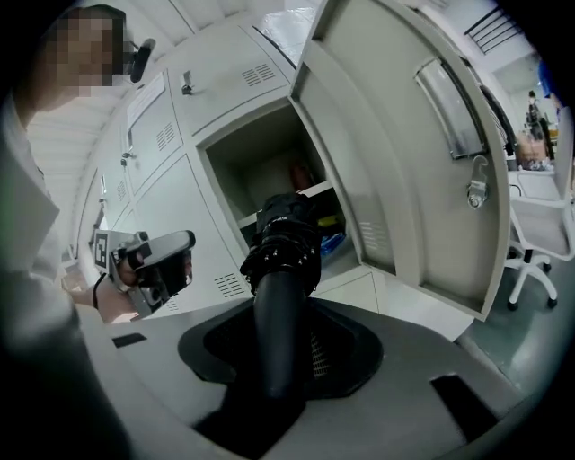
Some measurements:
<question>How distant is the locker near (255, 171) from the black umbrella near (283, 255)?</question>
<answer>Roughly 64.8 cm in a straight line.</answer>
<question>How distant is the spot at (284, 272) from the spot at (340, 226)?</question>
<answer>Roughly 49.6 cm in a straight line.</answer>
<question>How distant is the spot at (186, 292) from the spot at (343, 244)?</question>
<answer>Roughly 53.1 cm in a straight line.</answer>
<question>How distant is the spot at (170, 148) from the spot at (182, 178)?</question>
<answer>Roughly 10.4 cm in a straight line.</answer>
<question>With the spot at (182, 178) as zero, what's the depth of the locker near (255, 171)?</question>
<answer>That's about 36.9 cm.</answer>
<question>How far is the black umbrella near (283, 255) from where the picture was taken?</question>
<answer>About 9.8 cm from the camera.</answer>
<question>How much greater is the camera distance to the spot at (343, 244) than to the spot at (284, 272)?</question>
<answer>Looks like 34.5 cm.</answer>
